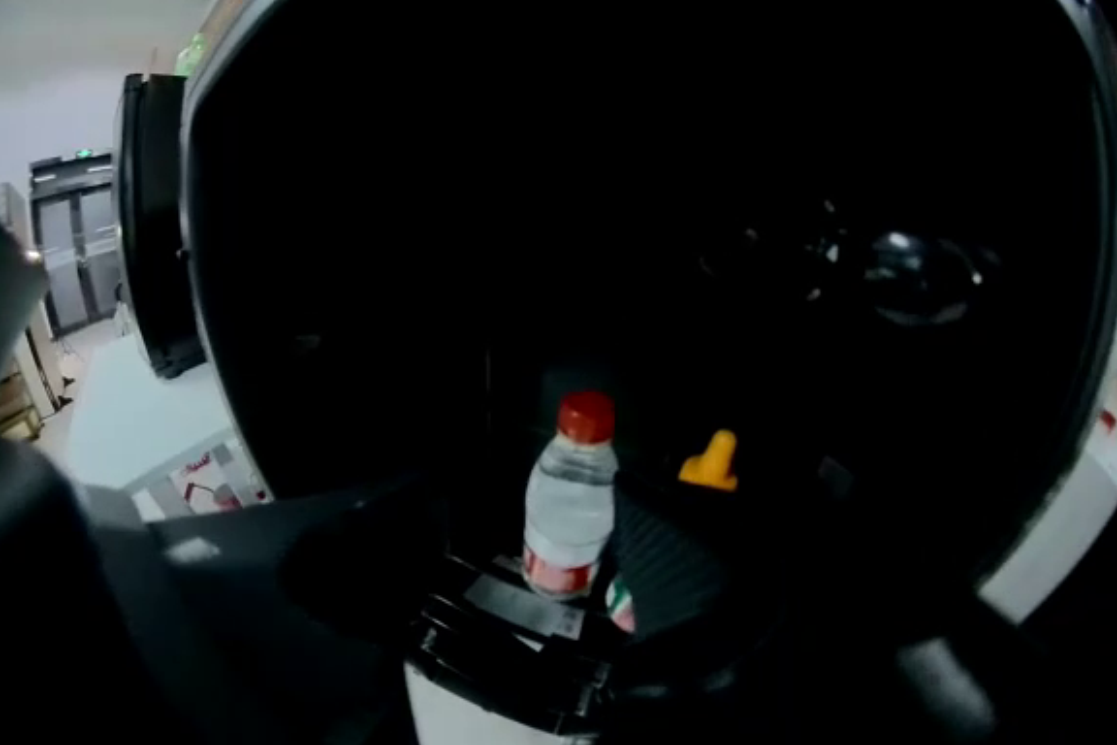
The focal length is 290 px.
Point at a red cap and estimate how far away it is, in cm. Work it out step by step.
Location: (588, 416)
Edges: (559, 418), (613, 418)
Size in pixels = 613 − 559 = 54 px
Actual size ≈ 2.9 cm
Depth = focal length × actual size / size in pixels = 290 × 2.9 / 54 = 15.6 cm
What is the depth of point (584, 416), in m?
0.146
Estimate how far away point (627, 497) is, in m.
0.075
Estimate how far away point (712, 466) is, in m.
0.125
